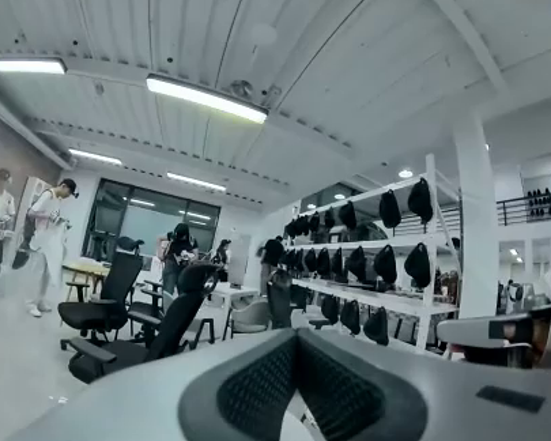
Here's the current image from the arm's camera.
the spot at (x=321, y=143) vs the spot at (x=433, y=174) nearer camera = the spot at (x=433, y=174)
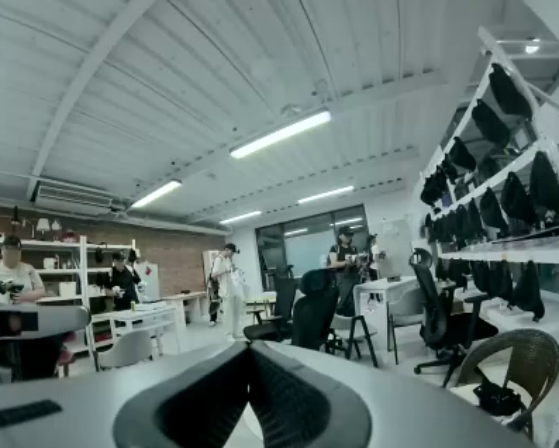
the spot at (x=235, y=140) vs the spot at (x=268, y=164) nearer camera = the spot at (x=235, y=140)
